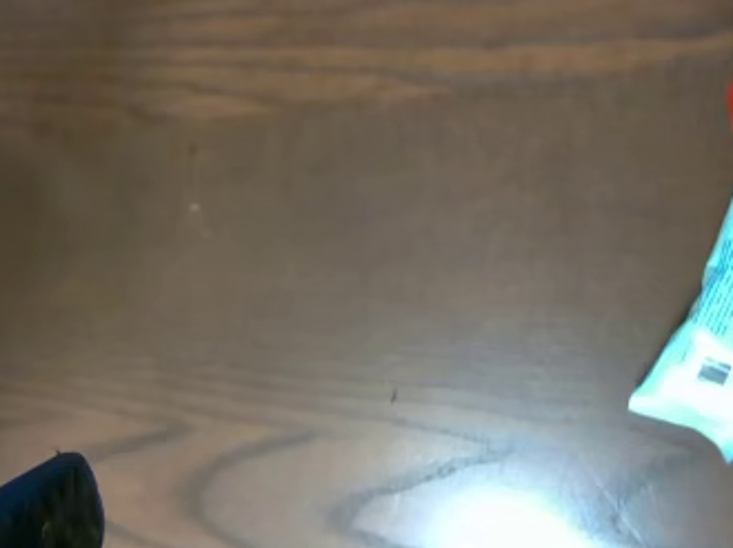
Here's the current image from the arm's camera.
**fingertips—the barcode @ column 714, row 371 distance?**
It's 9.5 in.

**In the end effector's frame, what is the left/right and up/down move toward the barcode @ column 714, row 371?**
It's 4.5 in right and 4.2 in down in the gripper's frame.

